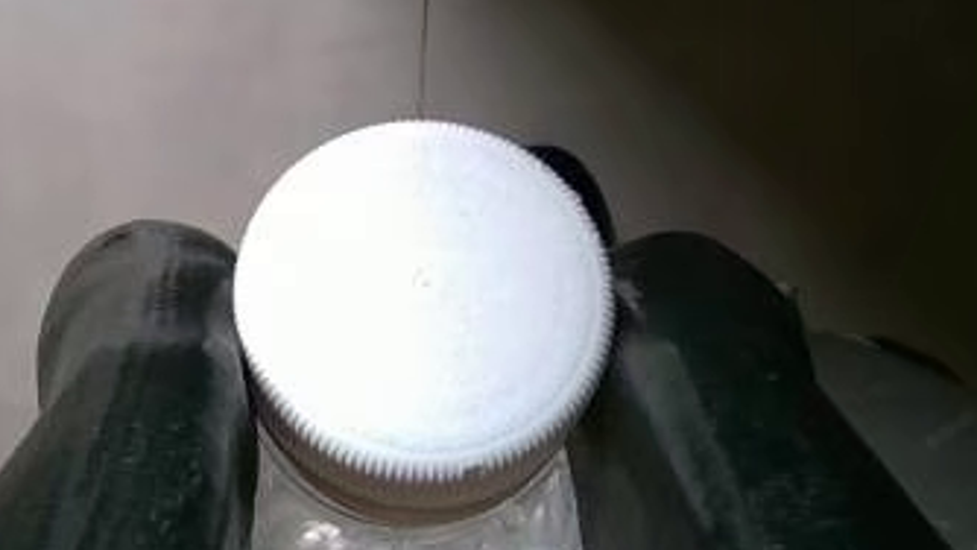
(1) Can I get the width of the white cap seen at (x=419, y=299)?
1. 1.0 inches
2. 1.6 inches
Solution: 1
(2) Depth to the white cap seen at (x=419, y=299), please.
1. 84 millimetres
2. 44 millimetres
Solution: 1
